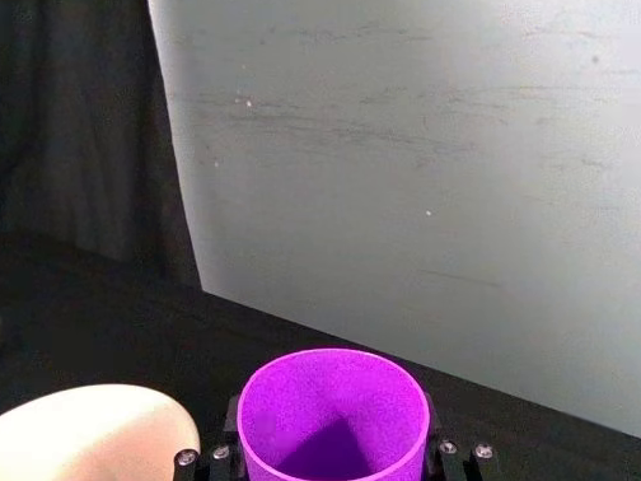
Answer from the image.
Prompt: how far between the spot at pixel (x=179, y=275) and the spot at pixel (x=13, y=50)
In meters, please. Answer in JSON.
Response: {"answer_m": 0.452}

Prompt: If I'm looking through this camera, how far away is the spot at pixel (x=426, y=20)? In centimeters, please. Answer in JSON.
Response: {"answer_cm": 64.2}

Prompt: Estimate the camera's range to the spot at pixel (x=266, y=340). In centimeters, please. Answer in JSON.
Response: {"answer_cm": 49.0}

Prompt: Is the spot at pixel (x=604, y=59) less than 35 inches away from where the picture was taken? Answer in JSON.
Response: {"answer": true}

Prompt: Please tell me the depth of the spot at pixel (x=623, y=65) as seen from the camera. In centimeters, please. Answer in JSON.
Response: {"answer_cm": 55.1}

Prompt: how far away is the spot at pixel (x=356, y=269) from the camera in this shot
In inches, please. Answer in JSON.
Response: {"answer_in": 32.3}

